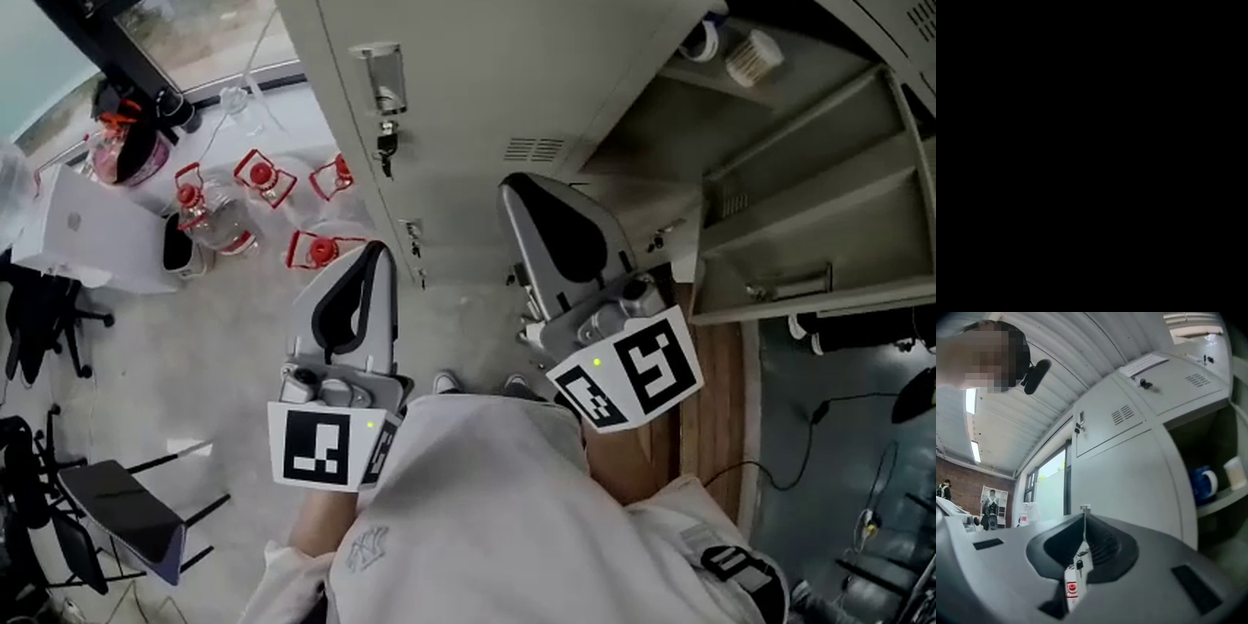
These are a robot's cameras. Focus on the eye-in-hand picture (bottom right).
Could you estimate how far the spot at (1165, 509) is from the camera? Depth: 142 millimetres.
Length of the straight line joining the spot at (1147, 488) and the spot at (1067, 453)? Straight line: 1648 millimetres.
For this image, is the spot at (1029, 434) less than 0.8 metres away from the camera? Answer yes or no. No.
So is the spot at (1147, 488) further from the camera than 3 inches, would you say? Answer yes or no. Yes.
